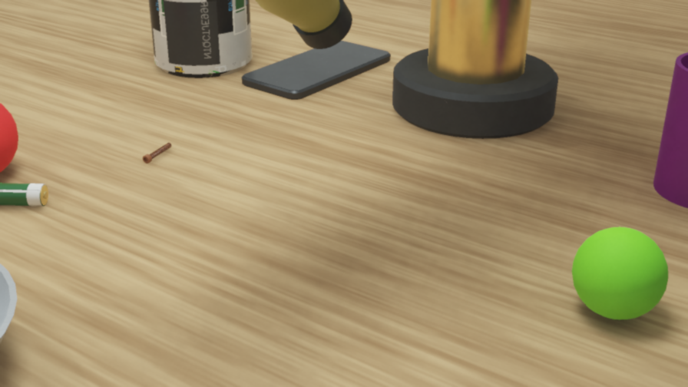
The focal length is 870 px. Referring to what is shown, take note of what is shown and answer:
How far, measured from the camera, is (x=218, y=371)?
410 mm

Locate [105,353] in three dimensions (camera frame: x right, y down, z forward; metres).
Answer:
(-0.116, 0.078, 0.422)

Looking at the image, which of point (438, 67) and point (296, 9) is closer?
point (296, 9)

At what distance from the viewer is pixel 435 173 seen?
0.604 m

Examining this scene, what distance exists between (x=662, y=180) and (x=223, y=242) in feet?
0.944

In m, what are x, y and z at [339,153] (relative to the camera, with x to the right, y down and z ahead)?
(-0.004, -0.029, 0.633)

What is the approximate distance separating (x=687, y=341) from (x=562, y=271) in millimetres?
81

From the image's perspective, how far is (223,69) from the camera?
0.774m

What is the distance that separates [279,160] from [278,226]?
9.7 centimetres

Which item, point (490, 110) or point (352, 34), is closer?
point (490, 110)

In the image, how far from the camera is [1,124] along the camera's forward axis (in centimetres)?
57.2

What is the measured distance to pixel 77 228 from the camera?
532mm

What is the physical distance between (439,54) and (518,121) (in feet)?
0.263

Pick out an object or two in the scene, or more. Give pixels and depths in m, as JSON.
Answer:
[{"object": "bolt", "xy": [156, 153], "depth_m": 0.622}, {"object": "ball", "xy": [620, 273], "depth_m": 0.422}, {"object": "phone", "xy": [315, 70], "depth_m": 0.773}]

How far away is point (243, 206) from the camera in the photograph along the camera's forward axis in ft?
1.833

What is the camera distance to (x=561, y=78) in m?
0.780

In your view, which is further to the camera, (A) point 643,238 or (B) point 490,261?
(B) point 490,261

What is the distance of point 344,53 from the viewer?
0.816 meters
